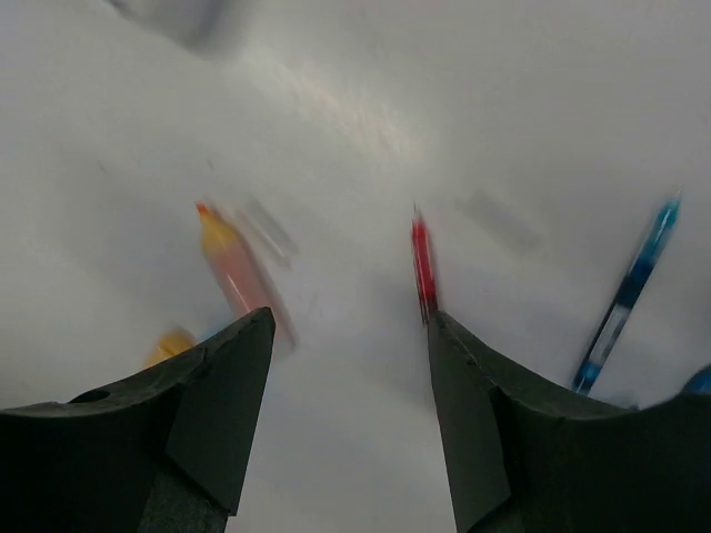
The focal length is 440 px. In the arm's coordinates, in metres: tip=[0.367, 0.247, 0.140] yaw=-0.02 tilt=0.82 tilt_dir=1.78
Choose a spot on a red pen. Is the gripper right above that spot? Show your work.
Red pen: pixel (420, 241)
Where the gripper would land: (399, 283)
Offset right in the picture ≈ 0.013 m
Offset up in the picture ≈ 0.024 m
Picture right, in the arm's axes = (cos(yaw), sin(yaw)) = (cos(-0.02), sin(-0.02)) = (1.000, -0.020)
Picture up, in the arm's axes = (-sin(yaw), cos(yaw)) = (0.020, 1.000)
Move = offset right * picture right + offset up * picture up = 0.013 * (1.000, -0.020) + 0.024 * (0.020, 1.000) = (0.013, 0.024) m
Goal = tip + move = (0.367, 0.247) + (0.013, 0.024) = (0.380, 0.271) m
Length of the move = sqrt(0.013^2 + 0.024^2) = 0.027 m
Lined up (within 0.02 m)? 0.027 >= 0.02, so no
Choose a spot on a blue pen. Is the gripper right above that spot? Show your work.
Blue pen: pixel (638, 274)
Where the gripper would land: (399, 283)
Offset right in the picture ≈ 0.122 m
Offset up in the picture ≈ 0.008 m
Picture right, in the arm's axes = (cos(yaw), sin(yaw)) = (cos(-0.02), sin(-0.02)) = (1.000, -0.020)
Picture up, in the arm's axes = (-sin(yaw), cos(yaw)) = (0.020, 1.000)
Move = offset right * picture right + offset up * picture up = 0.122 * (1.000, -0.020) + 0.008 * (0.020, 1.000) = (0.122, 0.006) m
Goal = tip + move = (0.367, 0.247) + (0.122, 0.006) = (0.489, 0.253) m
Length of the move = sqrt(0.122^2 + 0.006^2) = 0.122 m
Lined up (within 0.02 m)? 0.122 >= 0.02, so no
